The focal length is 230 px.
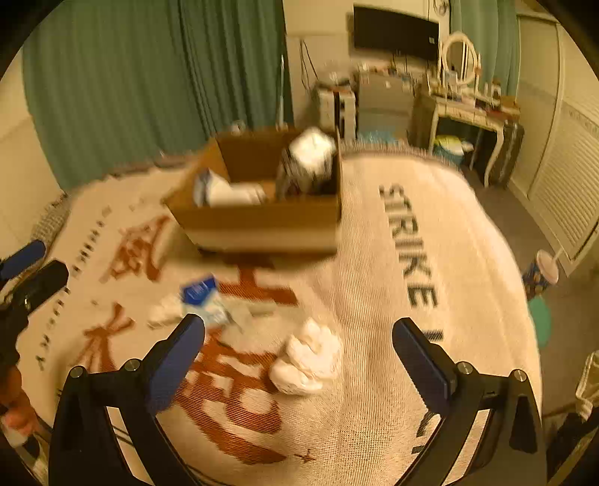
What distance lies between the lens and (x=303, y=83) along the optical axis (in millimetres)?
1591

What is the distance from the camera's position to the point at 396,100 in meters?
1.31

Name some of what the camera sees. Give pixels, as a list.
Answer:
- cup (543, 273)

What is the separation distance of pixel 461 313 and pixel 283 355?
227mm

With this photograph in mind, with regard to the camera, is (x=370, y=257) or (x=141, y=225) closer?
(x=370, y=257)

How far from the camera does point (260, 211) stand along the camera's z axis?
0.825 ft

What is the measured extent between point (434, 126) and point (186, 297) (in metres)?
1.90

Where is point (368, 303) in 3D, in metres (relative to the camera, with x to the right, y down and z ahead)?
(0.083, 0.064, 0.265)

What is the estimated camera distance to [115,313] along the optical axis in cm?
29.0

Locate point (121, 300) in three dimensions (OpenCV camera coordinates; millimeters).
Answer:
(-308, 87, 306)

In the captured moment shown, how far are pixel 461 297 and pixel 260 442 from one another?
0.969 feet

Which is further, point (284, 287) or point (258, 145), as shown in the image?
point (258, 145)

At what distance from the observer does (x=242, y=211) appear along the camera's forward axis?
25.3 cm

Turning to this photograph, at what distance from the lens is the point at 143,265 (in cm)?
34.4

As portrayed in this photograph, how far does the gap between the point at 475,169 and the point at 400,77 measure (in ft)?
4.15

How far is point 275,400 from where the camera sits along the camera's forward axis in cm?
20.5

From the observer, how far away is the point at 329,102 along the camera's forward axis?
4.466ft
